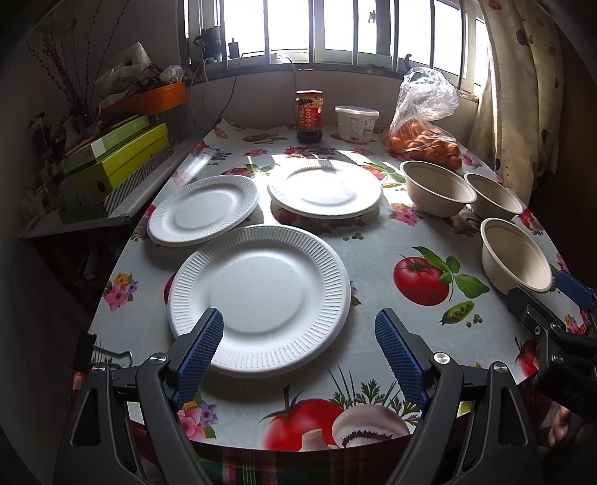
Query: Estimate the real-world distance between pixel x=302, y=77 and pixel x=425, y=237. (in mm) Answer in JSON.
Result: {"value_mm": 636}
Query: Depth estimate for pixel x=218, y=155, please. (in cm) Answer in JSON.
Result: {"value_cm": 49.5}
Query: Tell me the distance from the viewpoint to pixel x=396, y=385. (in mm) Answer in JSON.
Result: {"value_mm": 147}
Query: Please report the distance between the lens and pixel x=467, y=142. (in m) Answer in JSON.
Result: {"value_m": 0.647}
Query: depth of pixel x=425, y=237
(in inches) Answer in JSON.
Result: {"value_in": 10.6}
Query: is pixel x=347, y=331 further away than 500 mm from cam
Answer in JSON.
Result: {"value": false}
